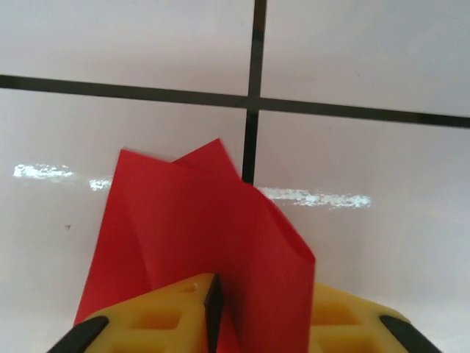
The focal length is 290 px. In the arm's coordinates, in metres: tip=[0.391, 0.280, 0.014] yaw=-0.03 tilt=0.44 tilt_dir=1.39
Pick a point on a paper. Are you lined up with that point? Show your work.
Paper: pixel (205, 228)
Going straight down, the gripper lands at: (241, 286)
Gap right in the image ≈ -0.011 m
Gap up in the image ≈ 0.020 m
Image right, in the arm's axes = (cos(yaw), sin(yaw)) = (cos(-0.03), sin(-0.03)) = (1.000, -0.030)
Image up, in the arm's axes = (-sin(yaw), cos(yaw)) = (0.030, 1.000)
Move = gap right * image right + gap up * image up = -0.011 * (1.000, -0.030) + 0.020 * (0.030, 1.000) = (-0.010, 0.020) m
Target = tip + move = (0.391, 0.280) + (-0.010, 0.020) = (0.381, 0.300) m
Distance to move = sqrt((-0.010)^2 + 0.020^2) = 0.022 m
Lined up (within 0.02 m)? 0.022 >= 0.02, so no
